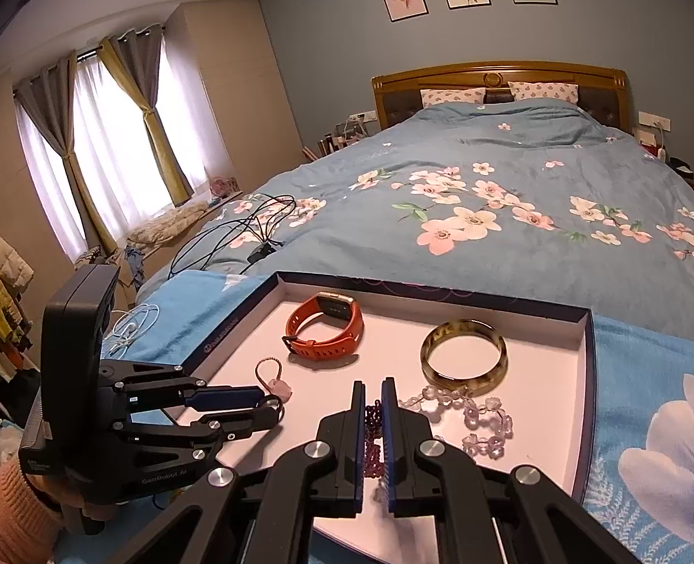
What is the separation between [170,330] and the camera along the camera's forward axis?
1.158 feet

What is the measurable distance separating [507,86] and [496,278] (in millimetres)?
1835

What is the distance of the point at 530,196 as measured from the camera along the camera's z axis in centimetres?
60.2

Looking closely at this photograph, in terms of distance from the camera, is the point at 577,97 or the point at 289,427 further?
the point at 577,97

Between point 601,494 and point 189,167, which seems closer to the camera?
point 601,494

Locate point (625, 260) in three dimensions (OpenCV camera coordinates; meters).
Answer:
(0.429, -0.048, 0.334)

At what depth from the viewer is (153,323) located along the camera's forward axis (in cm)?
39.0

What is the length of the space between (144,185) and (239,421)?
261.6cm

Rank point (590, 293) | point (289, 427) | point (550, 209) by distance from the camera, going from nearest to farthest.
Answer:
point (289, 427) < point (590, 293) < point (550, 209)

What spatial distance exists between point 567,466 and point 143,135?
2878mm

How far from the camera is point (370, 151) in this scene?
4.202 ft

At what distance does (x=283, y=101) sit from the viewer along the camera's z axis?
99.82 inches

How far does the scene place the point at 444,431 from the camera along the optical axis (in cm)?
16.2

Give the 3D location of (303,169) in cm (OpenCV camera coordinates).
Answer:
(-19.8, -50.1, 130.6)

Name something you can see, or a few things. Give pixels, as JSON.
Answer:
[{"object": "purple beaded bracelet", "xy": [372, 436]}, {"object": "clear crystal bracelet", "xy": [485, 421]}]

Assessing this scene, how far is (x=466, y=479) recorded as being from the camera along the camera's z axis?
55mm

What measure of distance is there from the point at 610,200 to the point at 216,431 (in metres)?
0.858

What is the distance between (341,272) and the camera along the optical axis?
49.3cm
